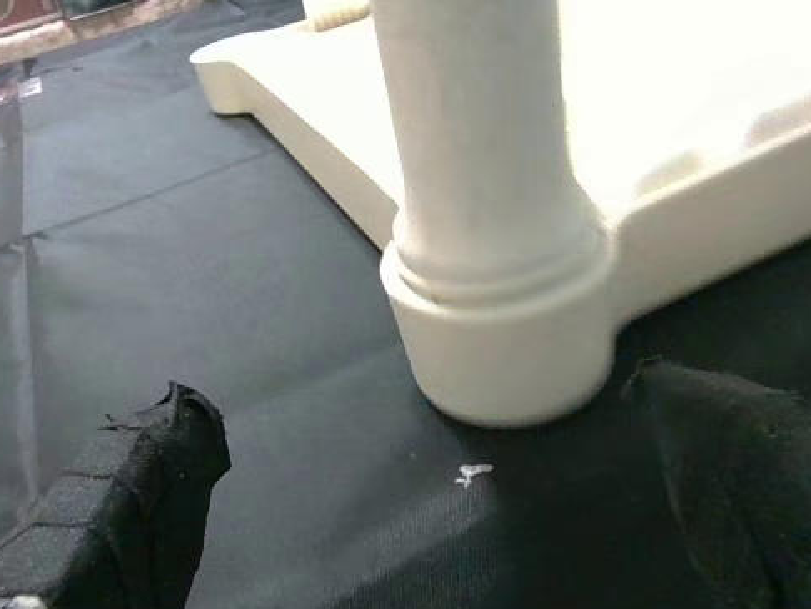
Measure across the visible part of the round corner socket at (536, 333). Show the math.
Actual size ≈ 4.9 cm
Edge pixels: (402, 336), (614, 332)
Apparent size = √((614 − 402)² + (336 − 332)²) = 212 px
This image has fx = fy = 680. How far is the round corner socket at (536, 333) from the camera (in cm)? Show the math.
Depth = focal length × actual size / apparent size = 680 × 4.9 / 212 = 15.7 cm
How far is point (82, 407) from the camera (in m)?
0.212
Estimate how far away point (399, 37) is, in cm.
12.1
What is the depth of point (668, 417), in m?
0.096
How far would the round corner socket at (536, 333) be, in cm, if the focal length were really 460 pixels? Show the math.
Depth = focal length × actual size / apparent size = 460 × 4.9 / 212 = 10.6 cm
